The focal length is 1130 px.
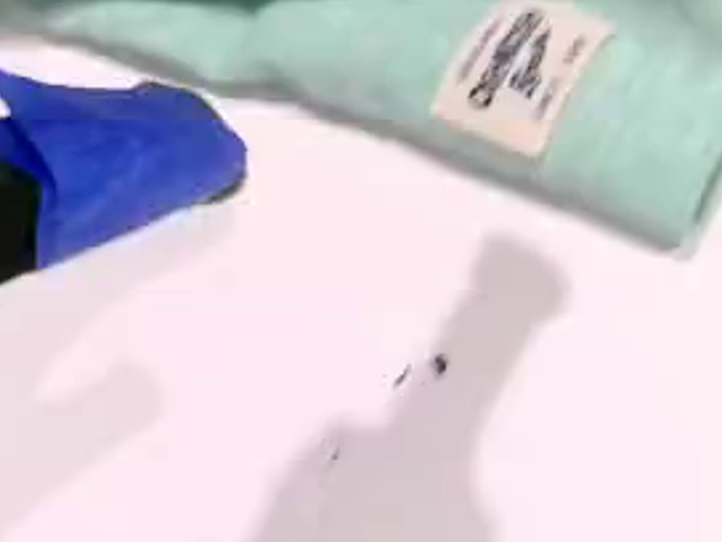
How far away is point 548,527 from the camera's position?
6.59 inches

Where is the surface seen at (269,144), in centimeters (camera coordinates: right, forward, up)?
(-1.6, 19.2, 2.4)

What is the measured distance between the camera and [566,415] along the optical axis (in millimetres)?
168

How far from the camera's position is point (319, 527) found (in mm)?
183

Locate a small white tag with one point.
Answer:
[521, 75]

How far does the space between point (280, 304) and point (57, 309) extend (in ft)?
0.15

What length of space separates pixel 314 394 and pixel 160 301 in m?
0.04

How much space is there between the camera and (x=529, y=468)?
0.555ft

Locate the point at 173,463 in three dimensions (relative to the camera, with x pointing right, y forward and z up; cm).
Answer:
(-3.2, 19.6, -3.5)

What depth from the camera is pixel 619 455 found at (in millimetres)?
164

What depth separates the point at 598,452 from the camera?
16.5cm

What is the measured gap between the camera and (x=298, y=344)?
0.19 meters

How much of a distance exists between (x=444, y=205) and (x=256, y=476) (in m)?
0.06

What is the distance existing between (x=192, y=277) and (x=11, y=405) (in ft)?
0.15

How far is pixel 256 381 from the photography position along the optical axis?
7.48 inches
